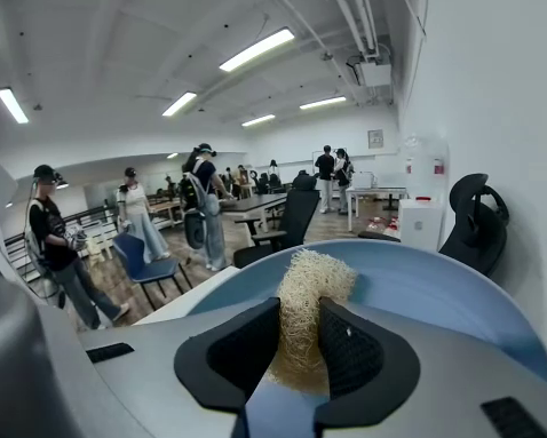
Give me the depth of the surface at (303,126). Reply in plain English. By my estimate, the surface at (303,126) is 544 cm from the camera.
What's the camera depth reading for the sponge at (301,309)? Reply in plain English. The range from the camera to the sponge at (301,309) is 10 cm.
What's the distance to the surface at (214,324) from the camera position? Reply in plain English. Seen from the camera, the surface at (214,324) lies at a depth of 7 cm.
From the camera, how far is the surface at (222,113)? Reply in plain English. The camera is separated from the surface at (222,113) by 536 cm.
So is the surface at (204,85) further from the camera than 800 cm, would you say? no
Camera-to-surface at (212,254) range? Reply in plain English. The surface at (212,254) lies at roughly 218 cm from the camera.
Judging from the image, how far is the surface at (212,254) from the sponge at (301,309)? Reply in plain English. The distance of the surface at (212,254) from the sponge at (301,309) is about 227 cm.
